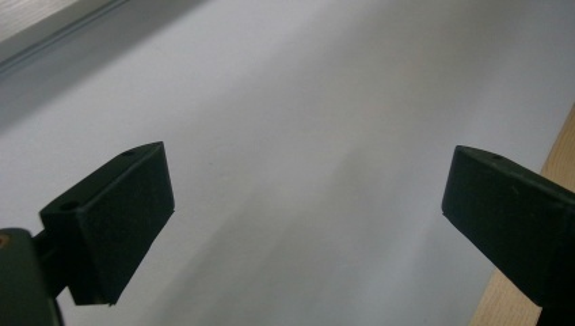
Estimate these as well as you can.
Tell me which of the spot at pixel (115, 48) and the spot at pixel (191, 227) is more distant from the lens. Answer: spot at pixel (115, 48)
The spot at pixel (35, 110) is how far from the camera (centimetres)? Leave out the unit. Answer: 15.8
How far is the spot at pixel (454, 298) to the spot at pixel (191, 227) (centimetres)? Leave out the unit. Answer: 11.7
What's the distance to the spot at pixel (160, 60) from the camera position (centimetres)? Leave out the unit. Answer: 17.9
